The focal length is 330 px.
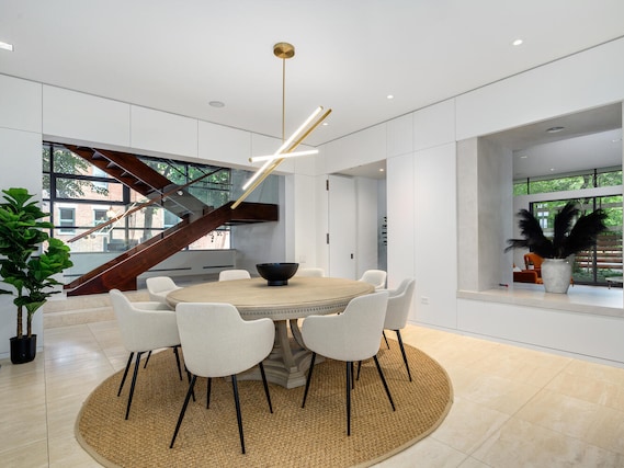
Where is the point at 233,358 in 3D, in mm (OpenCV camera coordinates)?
(-459, 731, 1959)

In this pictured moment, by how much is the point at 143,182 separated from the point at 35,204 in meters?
3.77

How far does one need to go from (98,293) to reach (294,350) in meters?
4.83

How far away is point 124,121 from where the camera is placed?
4.34 metres

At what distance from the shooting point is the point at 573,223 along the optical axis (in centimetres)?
381

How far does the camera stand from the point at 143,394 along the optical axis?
2.67 m

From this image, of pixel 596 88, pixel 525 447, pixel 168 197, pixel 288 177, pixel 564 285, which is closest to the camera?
pixel 525 447

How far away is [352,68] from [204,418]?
11.3ft

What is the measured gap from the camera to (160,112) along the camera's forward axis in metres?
4.64

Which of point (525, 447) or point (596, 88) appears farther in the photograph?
point (596, 88)

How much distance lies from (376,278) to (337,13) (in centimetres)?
268

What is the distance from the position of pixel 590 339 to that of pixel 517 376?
0.94 metres

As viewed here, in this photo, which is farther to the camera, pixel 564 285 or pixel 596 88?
pixel 564 285

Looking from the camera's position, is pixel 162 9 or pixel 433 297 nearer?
pixel 162 9

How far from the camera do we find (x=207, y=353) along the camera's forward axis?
1927 mm

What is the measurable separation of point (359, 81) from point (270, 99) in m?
1.18

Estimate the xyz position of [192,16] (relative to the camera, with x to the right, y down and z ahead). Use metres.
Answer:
(-0.96, -1.75, 2.71)

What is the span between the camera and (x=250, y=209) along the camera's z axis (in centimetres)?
732

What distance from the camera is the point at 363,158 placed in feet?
17.6

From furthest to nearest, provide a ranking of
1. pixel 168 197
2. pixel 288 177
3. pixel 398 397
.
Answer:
pixel 168 197
pixel 288 177
pixel 398 397

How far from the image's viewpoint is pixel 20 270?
11.4 feet

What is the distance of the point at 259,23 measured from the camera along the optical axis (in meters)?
2.77

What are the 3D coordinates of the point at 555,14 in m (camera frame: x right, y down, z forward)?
(1.98, -1.78, 2.62)
